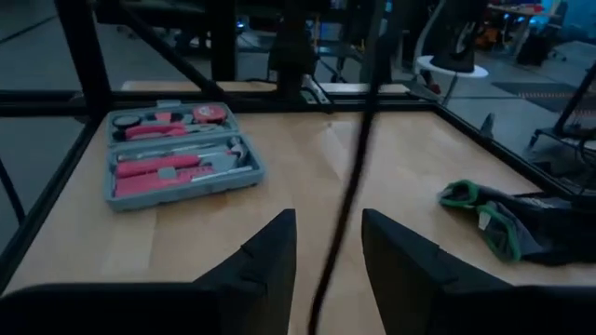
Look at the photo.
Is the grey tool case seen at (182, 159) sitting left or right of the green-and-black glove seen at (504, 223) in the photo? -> left
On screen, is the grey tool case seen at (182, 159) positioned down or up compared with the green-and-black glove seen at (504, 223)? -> up
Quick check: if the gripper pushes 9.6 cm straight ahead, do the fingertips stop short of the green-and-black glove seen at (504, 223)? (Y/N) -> Y
